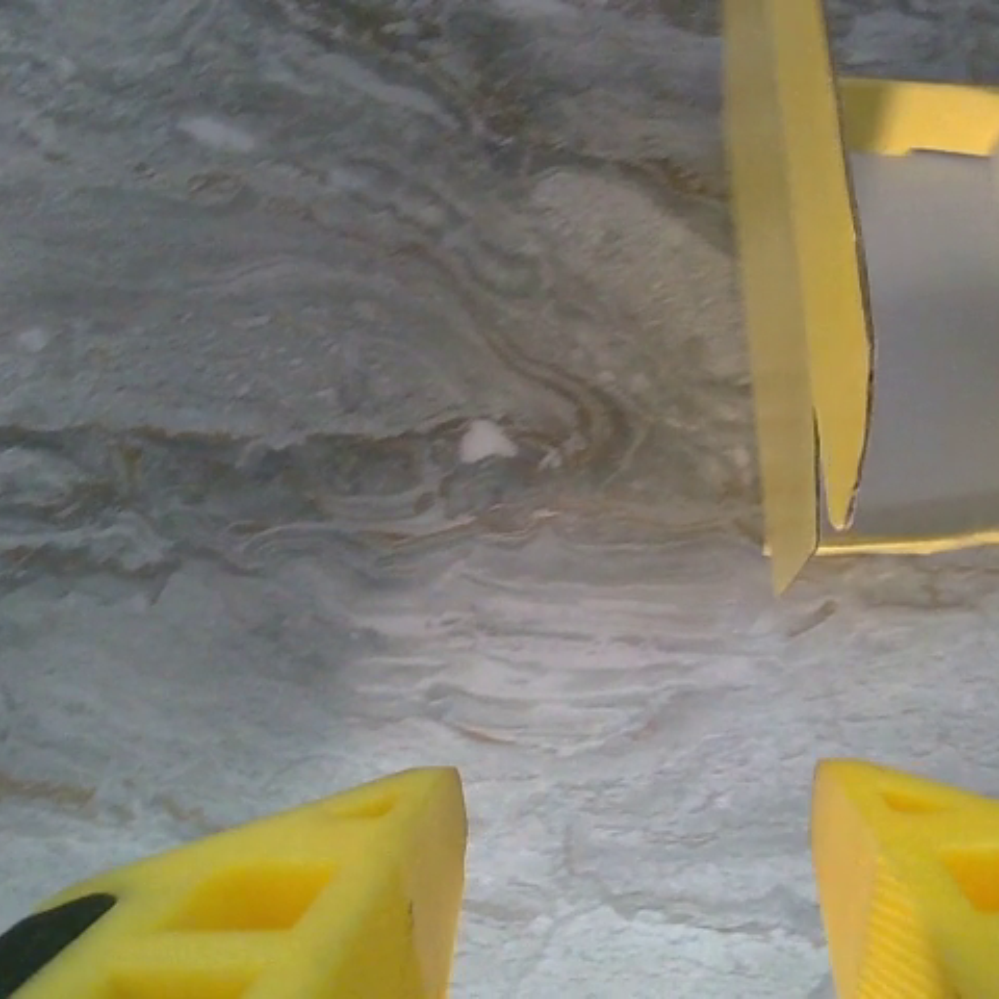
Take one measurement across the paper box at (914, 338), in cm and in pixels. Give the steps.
Actual size ≈ 21.1 cm
Edges: (876, 79), (945, 549)
Size in pixels = √((945 − 876)² + (549 − 79)²) = 475 px
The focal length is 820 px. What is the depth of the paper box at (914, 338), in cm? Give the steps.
Depth = focal length × actual size / size in pixels = 820 × 21.1 / 475 = 36.4 cm
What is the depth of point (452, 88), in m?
0.37
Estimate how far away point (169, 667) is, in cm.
29.1
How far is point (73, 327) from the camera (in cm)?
31.8
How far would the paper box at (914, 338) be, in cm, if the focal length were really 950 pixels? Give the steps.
Depth = focal length × actual size / size in pixels = 950 × 21.1 / 475 = 42.2 cm
